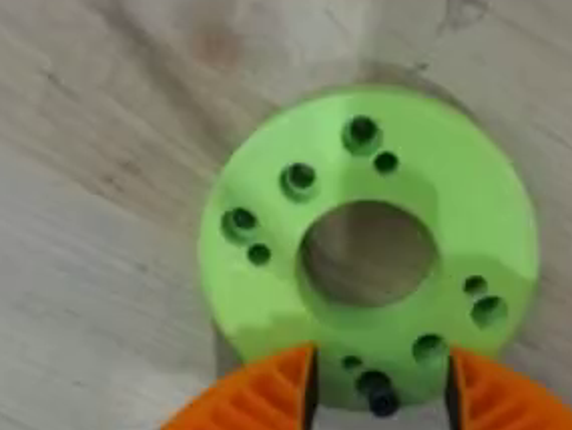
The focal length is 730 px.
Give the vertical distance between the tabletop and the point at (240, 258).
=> 23 millimetres.
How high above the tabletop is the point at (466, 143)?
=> 20 millimetres.
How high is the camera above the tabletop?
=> 196 millimetres.
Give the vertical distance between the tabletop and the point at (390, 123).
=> 20 millimetres.
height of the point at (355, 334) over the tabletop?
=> 22 millimetres.
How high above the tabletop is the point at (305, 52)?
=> 0 millimetres.
